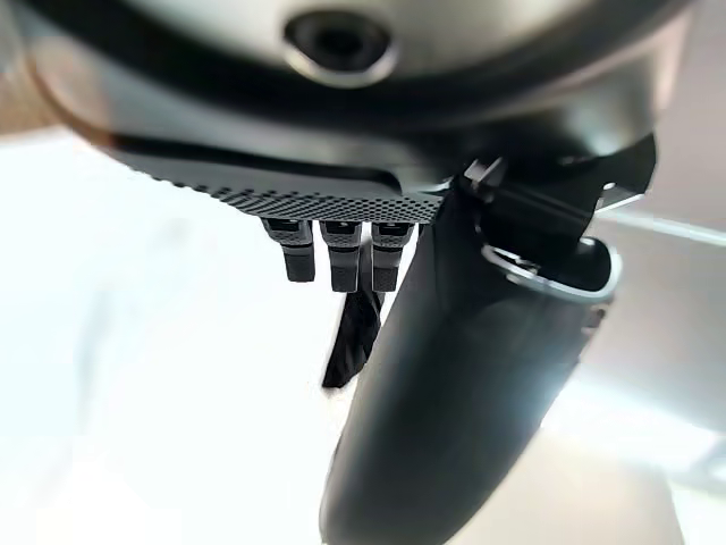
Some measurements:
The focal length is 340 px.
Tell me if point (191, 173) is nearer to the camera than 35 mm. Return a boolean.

False

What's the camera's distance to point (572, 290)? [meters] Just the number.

0.05

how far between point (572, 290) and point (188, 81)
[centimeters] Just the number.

6

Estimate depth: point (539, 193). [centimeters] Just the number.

6

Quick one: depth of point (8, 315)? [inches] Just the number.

8

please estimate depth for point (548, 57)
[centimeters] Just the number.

4

